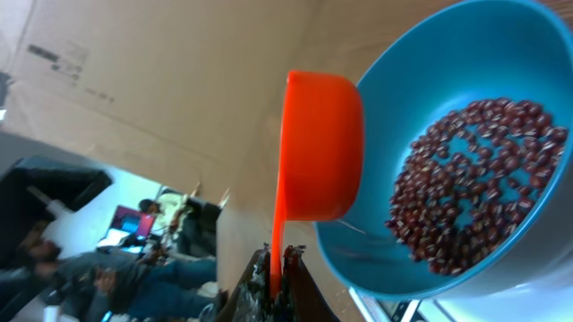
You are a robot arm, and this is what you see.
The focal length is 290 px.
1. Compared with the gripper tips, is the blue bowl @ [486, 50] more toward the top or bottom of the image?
top
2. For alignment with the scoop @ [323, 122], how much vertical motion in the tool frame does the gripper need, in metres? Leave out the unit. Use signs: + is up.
+0.042
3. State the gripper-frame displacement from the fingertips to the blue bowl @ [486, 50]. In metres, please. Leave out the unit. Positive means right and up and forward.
[+0.118, +0.059, +0.109]
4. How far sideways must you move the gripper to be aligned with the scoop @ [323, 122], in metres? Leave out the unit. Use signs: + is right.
+0.013
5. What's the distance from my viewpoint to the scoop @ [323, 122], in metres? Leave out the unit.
0.097
